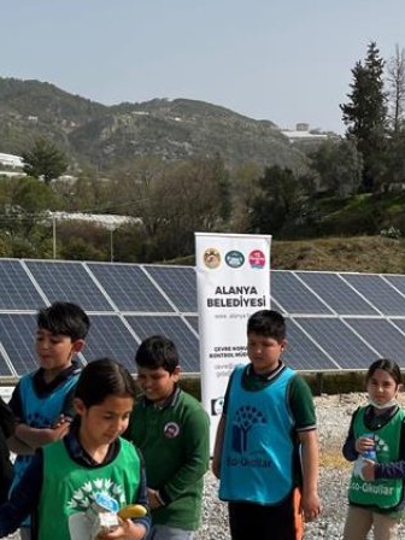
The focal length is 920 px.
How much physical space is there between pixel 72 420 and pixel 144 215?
55012mm

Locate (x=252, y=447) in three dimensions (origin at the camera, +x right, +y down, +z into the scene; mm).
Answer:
(307, 1092, 5619)

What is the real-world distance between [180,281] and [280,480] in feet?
40.5

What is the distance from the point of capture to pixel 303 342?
52.8ft

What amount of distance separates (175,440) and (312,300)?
13286 mm

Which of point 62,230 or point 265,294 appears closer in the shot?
point 265,294

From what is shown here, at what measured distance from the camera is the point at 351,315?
1785cm

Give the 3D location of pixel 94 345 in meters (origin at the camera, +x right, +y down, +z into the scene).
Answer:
(-1.64, 1.15, 14.09)

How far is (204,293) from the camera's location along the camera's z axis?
10.2m

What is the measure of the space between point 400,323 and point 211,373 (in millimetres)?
8808

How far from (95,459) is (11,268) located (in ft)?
43.2

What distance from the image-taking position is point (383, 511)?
20.0 feet

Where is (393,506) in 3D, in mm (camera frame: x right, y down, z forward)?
(1273, 1578, 6055)

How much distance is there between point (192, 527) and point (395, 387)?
6.09 feet

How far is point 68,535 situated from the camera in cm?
358

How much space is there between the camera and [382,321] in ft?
59.2

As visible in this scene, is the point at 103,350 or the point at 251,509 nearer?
the point at 251,509

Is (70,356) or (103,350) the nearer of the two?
(70,356)

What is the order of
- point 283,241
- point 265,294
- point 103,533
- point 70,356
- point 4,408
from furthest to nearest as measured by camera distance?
point 283,241
point 265,294
point 70,356
point 4,408
point 103,533

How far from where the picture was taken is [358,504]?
6.21m

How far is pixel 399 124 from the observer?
2649 inches

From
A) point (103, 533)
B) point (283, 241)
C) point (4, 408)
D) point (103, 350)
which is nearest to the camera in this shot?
point (103, 533)

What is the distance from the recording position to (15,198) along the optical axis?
5531 cm
